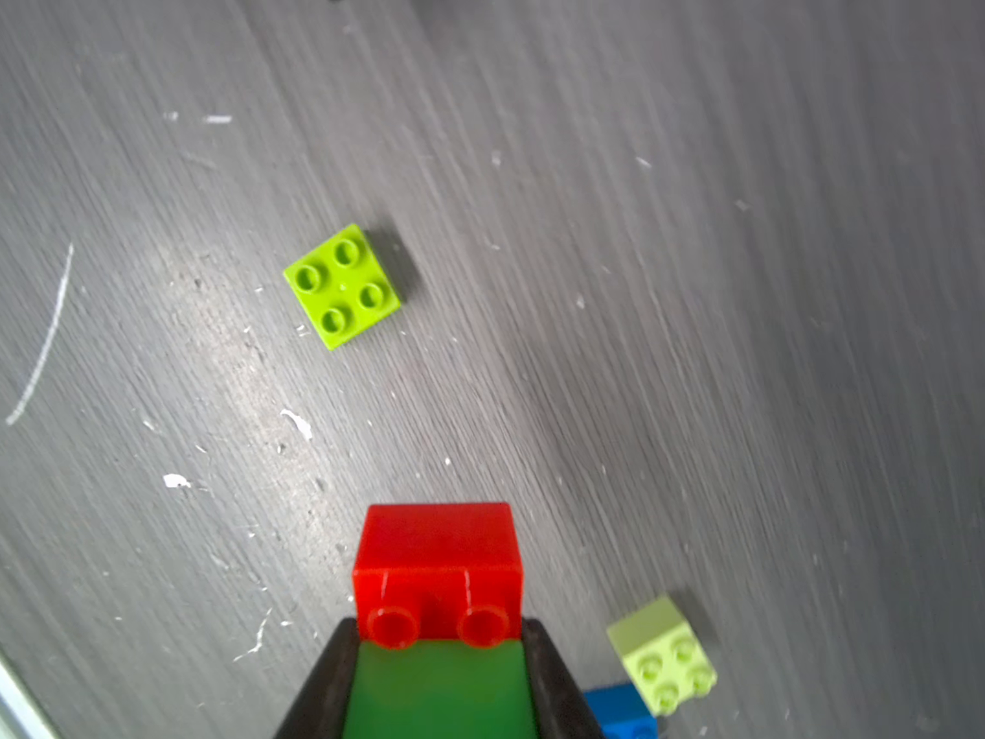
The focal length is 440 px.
Query: On the wrist camera, does the arm need to shift up or down to be pointed dead at the green brick @ (346, 295)?
Result: up
Query: Fingertips: closer than 11 inches to the pale yellow-green square brick @ (653, 638)? (Y/N)
Result: Y
Query: Let me know the depth of the green brick @ (346, 295). Use inches.
Result: 6.2
Query: Figure out whether the green brick @ (346, 295) lies left or right of the hand.
Result: left
